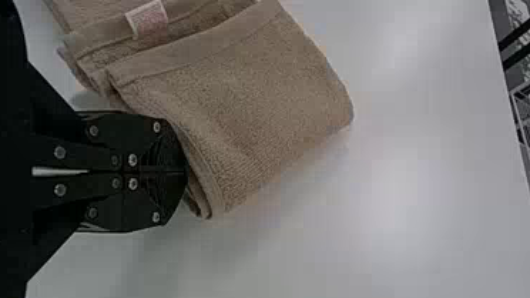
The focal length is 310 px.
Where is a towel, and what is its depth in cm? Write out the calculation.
Location: (241, 83)
Edge pixels: (195, 34), (281, 169)
Apparent size = sqrt((281 - 195)^2 + (169 - 34)^2) = 160 px
Actual size ≈ 12.7 cm
Distance = focal length * actual size / apparent size = 310 * 12.7 / 160 = 24.6 cm
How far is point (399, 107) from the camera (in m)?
0.372
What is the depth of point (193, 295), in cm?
19.7
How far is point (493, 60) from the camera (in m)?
0.542
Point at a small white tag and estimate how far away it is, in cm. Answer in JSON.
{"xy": [147, 17], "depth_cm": 23.3}
